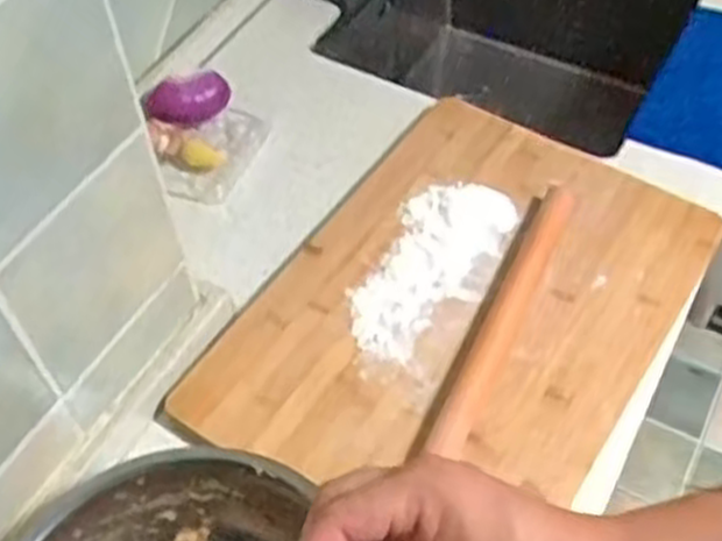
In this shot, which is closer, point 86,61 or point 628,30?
point 86,61

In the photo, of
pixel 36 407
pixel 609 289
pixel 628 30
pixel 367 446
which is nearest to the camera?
pixel 36 407

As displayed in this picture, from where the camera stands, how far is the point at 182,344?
2.576 ft

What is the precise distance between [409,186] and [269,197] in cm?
14.4

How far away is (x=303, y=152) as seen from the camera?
38.10 inches

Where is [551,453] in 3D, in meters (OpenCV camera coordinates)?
(0.151, 0.144, 0.731)

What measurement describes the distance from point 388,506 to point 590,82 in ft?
3.236

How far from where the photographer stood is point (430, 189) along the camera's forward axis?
890mm

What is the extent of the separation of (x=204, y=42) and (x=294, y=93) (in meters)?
0.132

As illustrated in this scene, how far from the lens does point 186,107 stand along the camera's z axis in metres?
0.953

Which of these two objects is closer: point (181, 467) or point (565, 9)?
point (181, 467)

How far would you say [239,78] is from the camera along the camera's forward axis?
99.5 centimetres

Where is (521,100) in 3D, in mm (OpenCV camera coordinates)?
(234, -249, 1339)

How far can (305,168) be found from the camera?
3.147 feet

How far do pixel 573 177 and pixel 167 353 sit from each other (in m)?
0.423

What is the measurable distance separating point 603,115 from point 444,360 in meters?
0.648

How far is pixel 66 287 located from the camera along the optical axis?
628 mm

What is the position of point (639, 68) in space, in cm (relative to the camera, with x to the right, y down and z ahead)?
(42.4, -30.8, 138.5)

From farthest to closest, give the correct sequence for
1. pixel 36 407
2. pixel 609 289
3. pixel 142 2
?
pixel 142 2, pixel 609 289, pixel 36 407

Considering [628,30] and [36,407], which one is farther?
[628,30]

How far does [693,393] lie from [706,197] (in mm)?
815

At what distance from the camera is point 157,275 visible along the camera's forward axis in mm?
711

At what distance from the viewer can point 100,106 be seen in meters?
0.576
